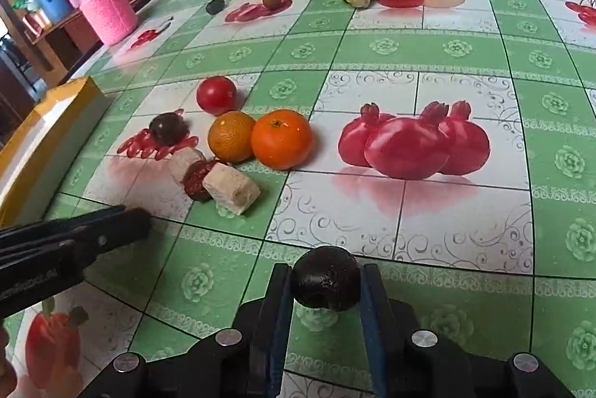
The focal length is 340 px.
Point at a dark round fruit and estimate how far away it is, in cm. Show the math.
Position in the image: (326, 279)
Edges: (325, 245), (325, 308)
Size in the image = 308 - 245 = 63 px
Actual size: about 2.3 cm
Distance from the camera = focal length * actual size / size in the image = 340 * 2.3 / 63 = 12.4 cm
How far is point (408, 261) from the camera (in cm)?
14.8
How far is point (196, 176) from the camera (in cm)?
18.7
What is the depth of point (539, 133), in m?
0.168
